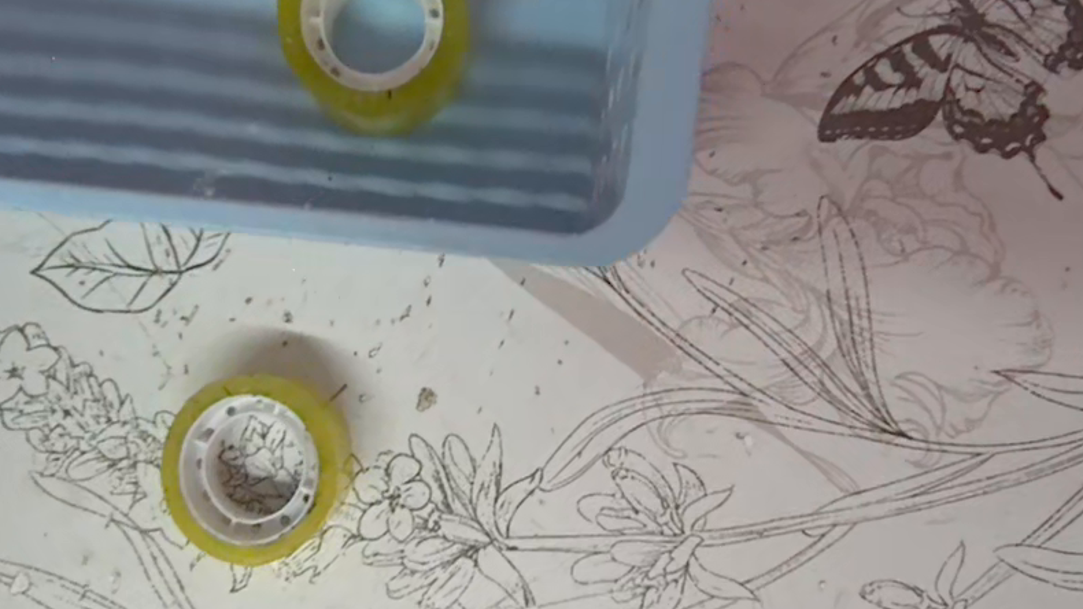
Q1. how wide would u say the yellow tape roll at x=258, y=454 is
Answer in a sentence.
A1. The width across the yellow tape roll at x=258, y=454 works out to 4.8cm.

Q2. Need depth of the yellow tape roll at x=258, y=454 from the camera. Answer in a sentence.
A2. The scene depth at the yellow tape roll at x=258, y=454 is 25.3cm.

